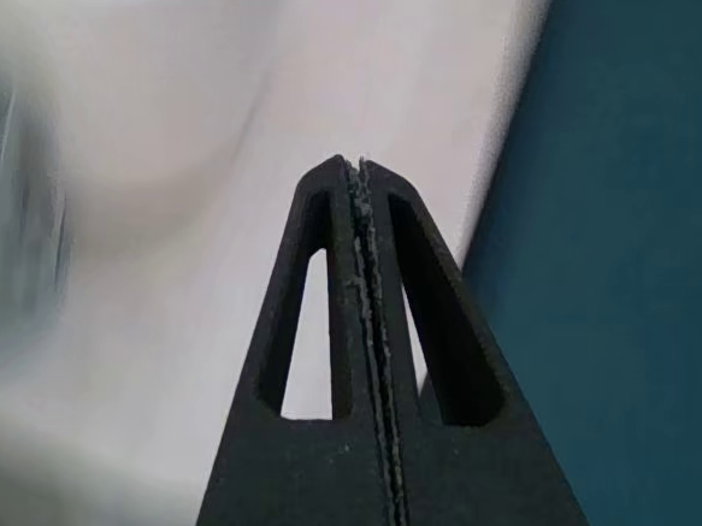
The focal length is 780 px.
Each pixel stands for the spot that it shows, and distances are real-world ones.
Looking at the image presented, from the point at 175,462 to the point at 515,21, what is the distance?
0.43 m

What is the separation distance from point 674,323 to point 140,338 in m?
0.68

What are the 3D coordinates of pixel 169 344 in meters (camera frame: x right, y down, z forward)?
(-0.111, 0.049, 0.462)

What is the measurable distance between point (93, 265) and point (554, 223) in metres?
0.61

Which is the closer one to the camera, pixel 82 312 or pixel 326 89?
pixel 82 312

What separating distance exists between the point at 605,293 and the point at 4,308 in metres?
0.69

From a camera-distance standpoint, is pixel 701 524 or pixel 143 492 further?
pixel 701 524

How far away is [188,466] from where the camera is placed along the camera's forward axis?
439 millimetres

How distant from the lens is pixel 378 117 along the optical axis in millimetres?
566

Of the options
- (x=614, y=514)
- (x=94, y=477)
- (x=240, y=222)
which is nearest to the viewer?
(x=94, y=477)

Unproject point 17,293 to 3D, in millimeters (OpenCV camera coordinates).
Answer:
(-180, 16, 400)

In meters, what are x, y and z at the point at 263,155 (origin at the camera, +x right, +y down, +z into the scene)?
(-0.062, -0.074, 0.527)

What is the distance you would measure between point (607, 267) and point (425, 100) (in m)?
0.43

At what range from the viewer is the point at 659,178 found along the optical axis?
3.263ft

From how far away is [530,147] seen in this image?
37.92 inches

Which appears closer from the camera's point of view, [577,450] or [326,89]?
[326,89]

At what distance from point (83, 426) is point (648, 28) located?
3.167 feet

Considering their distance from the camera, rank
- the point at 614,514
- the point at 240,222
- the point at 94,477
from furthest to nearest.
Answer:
1. the point at 614,514
2. the point at 240,222
3. the point at 94,477

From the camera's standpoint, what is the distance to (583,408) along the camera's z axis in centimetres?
84.9

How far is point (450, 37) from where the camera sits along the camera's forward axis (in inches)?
24.10

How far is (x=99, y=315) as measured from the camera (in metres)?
0.46

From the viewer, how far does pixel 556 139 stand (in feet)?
3.21

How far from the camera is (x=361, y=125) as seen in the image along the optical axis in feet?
1.83
